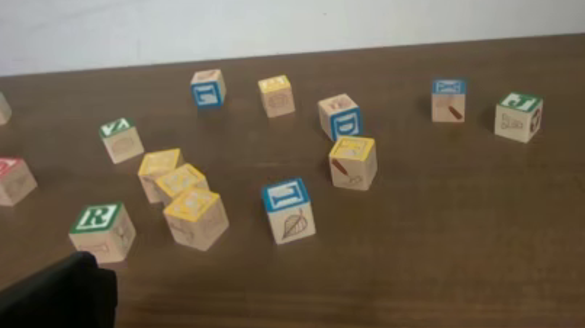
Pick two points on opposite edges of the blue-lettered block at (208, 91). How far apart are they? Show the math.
Physical span ≈ 4.2 cm
Edges: (208, 70), (208, 106)
Span in pixels = 106 - 70 = 36 px
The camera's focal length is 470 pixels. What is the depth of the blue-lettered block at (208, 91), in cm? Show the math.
Depth = focal length × physical span / span in pixels = 470 × 4.2 / 36 = 54.8 cm
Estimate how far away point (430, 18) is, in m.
0.609
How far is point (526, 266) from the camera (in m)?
0.299
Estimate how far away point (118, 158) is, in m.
0.462
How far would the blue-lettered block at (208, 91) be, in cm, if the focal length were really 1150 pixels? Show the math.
Depth = focal length × physical span / span in pixels = 1150 × 4.2 / 36 = 134.2 cm
